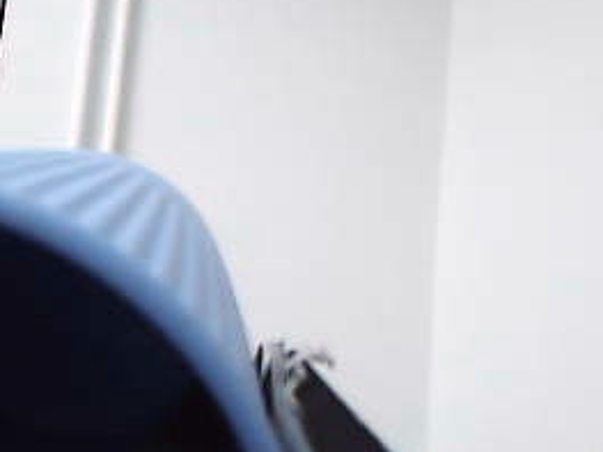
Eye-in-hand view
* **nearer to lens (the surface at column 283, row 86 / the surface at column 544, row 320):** The surface at column 544, row 320.
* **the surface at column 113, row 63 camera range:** 5ft.
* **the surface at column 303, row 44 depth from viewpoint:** 5ft.
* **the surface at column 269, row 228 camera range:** 5ft.
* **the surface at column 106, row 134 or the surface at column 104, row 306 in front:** The surface at column 104, row 306.
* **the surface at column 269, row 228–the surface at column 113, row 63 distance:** 1ft.
